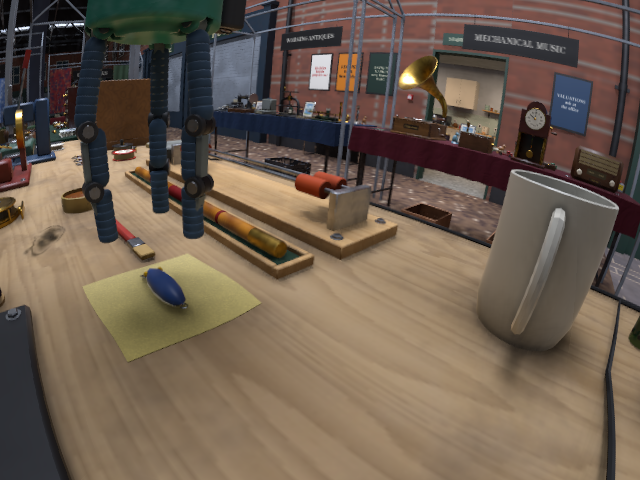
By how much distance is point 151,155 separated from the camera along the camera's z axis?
0.805ft

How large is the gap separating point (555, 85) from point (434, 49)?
1903 mm

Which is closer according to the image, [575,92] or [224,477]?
[224,477]

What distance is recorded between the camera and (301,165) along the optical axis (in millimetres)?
3806

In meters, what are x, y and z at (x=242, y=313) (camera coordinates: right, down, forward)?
(-0.061, 0.058, 0.247)

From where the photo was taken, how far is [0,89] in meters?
4.56

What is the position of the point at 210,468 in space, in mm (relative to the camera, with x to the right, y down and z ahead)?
(-54, 112, 127)

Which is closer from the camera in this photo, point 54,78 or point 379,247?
point 379,247

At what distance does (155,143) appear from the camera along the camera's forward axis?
0.791 feet

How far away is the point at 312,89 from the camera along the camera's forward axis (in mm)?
6012

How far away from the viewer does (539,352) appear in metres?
0.22

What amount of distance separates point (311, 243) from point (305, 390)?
20.9cm

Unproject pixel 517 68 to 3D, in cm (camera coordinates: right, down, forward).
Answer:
(270.2, -234.6, 348.5)

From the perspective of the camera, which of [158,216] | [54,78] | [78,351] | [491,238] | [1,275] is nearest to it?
[78,351]

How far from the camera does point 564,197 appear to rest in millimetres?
178

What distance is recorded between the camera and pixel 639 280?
2.25 metres

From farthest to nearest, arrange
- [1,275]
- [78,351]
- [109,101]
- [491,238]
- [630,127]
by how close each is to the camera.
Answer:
[630,127] → [491,238] → [109,101] → [1,275] → [78,351]

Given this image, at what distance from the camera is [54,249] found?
0.30 metres

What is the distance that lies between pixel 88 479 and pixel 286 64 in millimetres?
7250

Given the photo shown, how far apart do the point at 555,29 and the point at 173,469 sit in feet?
16.90

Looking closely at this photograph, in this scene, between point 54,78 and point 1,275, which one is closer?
point 1,275

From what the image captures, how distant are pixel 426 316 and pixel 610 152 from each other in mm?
4528

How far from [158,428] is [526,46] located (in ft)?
10.69
